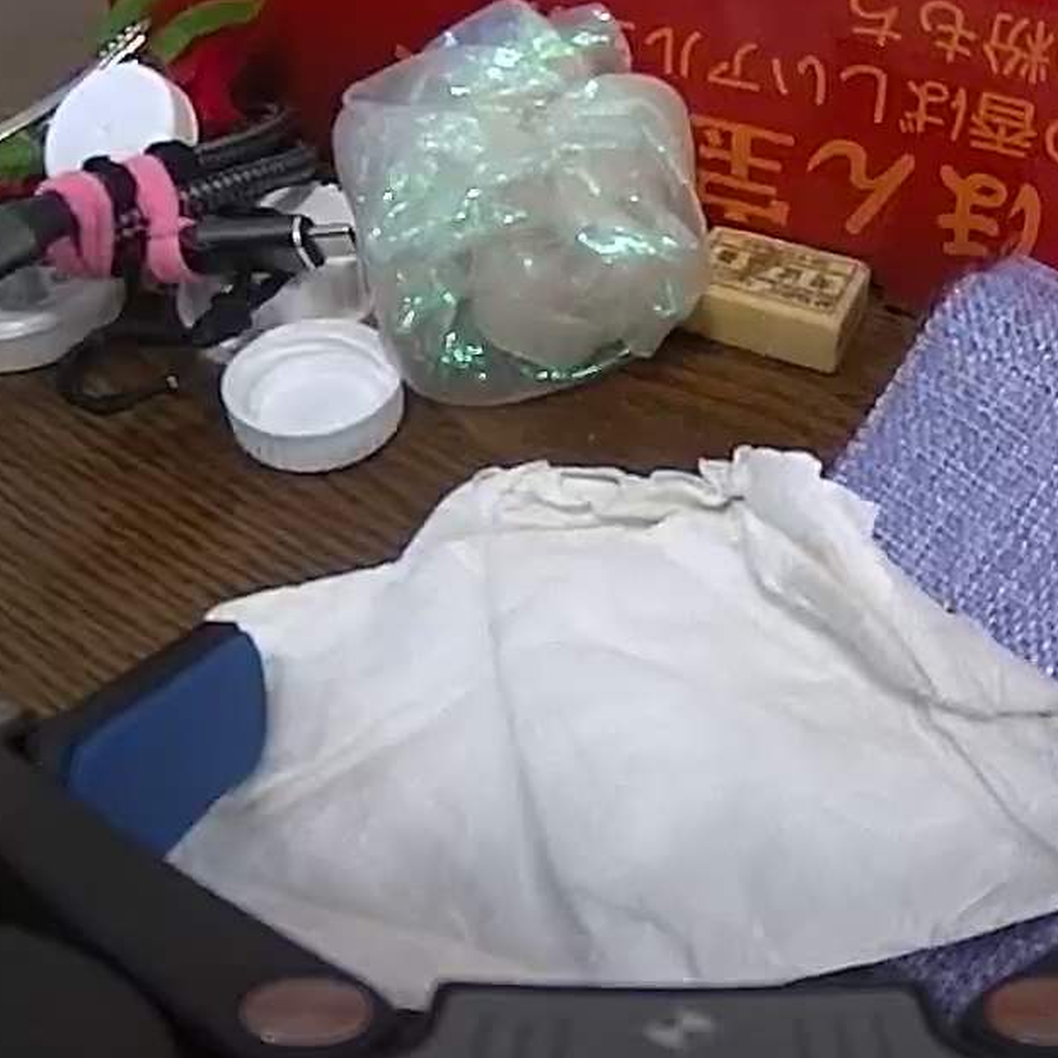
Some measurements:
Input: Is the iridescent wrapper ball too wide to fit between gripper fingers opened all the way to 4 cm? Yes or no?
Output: yes
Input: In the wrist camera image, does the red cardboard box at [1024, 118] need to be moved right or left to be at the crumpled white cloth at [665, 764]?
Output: left
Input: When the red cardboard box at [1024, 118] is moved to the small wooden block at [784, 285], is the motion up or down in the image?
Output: down
